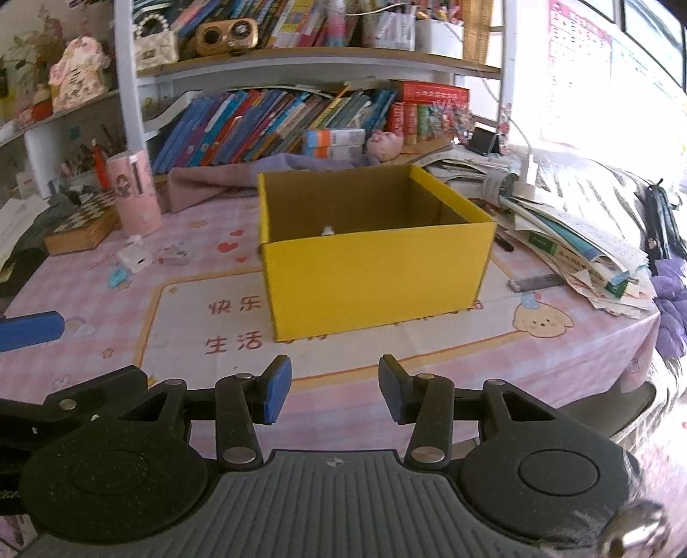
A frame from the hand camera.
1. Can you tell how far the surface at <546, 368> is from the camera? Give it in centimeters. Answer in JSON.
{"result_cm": 29.9}
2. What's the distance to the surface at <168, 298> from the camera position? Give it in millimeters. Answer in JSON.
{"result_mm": 390}
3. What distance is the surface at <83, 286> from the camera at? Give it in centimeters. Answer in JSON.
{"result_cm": 41.3}
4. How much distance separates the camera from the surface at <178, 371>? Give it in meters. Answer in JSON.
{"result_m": 0.296}
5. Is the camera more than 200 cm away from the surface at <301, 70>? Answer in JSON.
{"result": false}
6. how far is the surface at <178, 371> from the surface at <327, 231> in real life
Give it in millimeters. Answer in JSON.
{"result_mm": 289}
